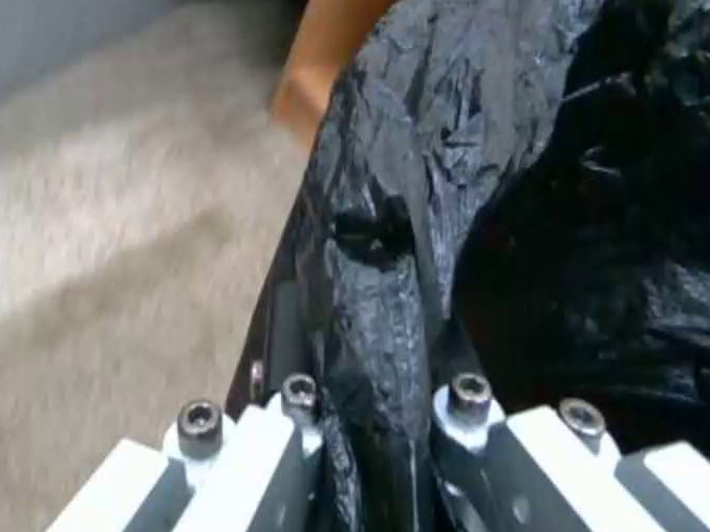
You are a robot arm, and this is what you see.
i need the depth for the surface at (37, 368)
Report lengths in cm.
40.5 centimetres

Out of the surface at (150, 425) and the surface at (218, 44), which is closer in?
the surface at (150, 425)

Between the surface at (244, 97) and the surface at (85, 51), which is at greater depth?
the surface at (244, 97)

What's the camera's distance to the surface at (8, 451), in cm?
36.1 centimetres

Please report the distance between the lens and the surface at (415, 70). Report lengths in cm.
12.9 centimetres

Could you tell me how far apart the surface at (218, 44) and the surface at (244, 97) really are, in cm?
10.3 centimetres

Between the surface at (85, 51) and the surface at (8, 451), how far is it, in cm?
41.0 centimetres

